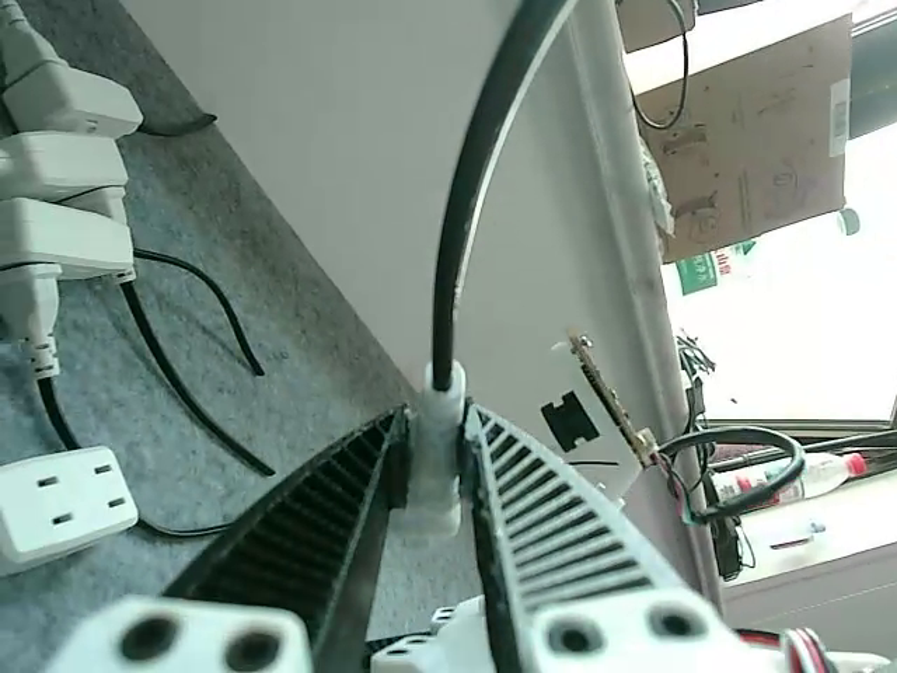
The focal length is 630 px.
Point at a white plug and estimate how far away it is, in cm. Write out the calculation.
Position in the image: (66, 501)
Endpoints: (40, 458), (71, 551)
Size in pixels = sqrt((71 - 40)^2 + (551 - 458)^2) = 98 px
Physical size: about 2.9 cm
Distance = focal length * physical size / size in pixels = 630 * 2.9 / 98 = 18.6 cm
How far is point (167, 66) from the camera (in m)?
0.40
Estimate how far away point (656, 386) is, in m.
0.68
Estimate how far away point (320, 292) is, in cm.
50.5
